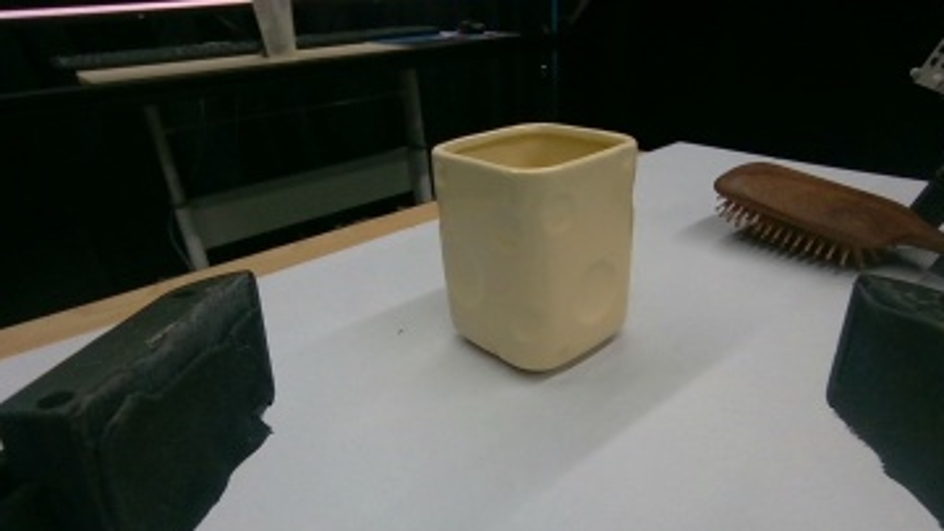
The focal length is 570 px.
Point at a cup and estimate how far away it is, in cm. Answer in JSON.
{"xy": [532, 179], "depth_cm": 24.0}
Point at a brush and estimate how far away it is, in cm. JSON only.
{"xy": [827, 221], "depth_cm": 38.0}
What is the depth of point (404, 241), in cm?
47.5
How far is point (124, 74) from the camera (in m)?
1.006
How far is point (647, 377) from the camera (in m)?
0.294
